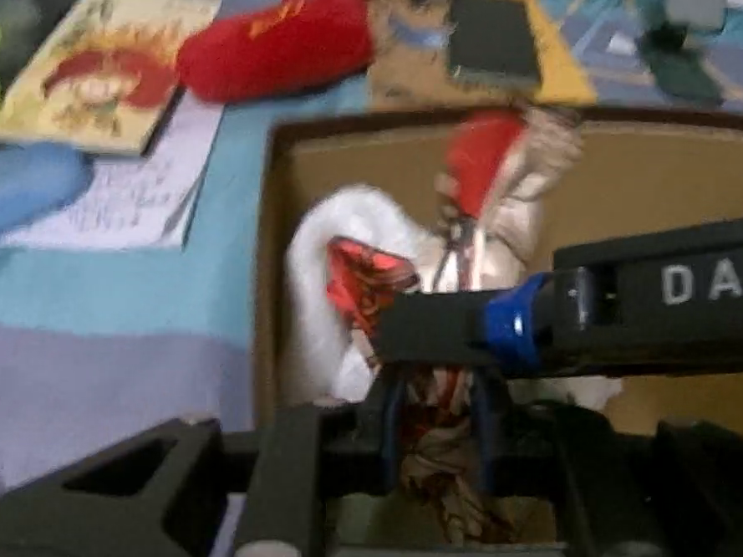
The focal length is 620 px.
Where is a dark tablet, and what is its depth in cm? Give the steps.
Pixel: (492, 37)
Opposite edges: (448, 33), (537, 48)
Apparent size = √((537 - 448)² + (48 - 33)²) = 90 px
Actual size ≈ 7.6 cm
Distance = focal length × actual size / apparent size = 620 × 7.6 / 90 = 52.4 cm
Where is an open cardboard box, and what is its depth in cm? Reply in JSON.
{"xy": [700, 170], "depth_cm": 30.5}
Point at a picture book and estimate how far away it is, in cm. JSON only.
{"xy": [99, 70], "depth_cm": 40.5}
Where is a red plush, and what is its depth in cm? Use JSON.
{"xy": [275, 37], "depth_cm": 40.6}
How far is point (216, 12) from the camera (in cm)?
48.4
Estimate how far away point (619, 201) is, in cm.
30.5
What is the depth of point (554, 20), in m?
0.59
